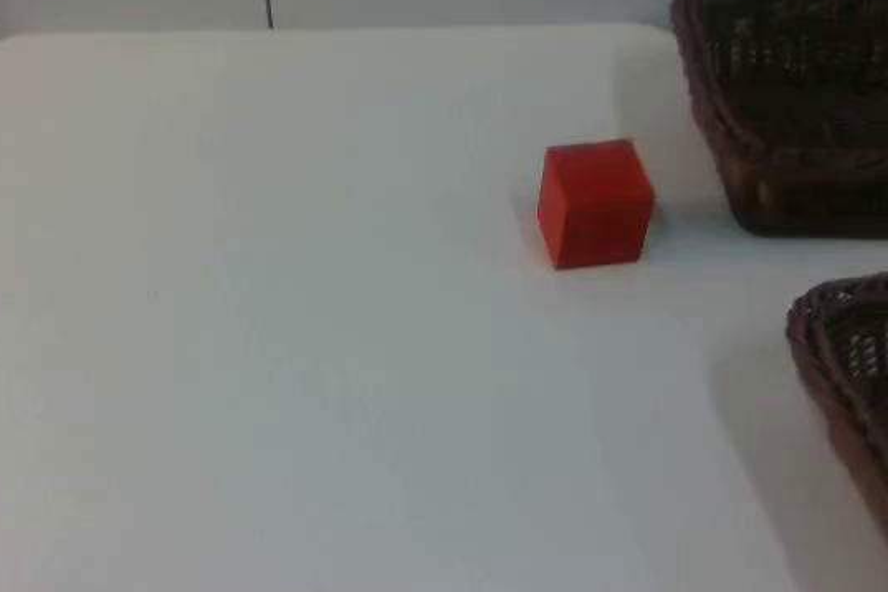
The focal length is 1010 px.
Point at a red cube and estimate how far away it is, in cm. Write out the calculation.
Pixel: (596, 197)
Edges: (589, 144), (601, 262)
Apparent span = √((601 − 589)² + (262 − 144)²) = 119 px
Actual span ≈ 6.6 cm
Depth = focal length × actual span / apparent span = 1010 × 6.6 / 119 = 56.0 cm
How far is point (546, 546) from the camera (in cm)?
46.1
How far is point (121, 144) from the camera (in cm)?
66.6
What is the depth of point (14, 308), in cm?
57.0
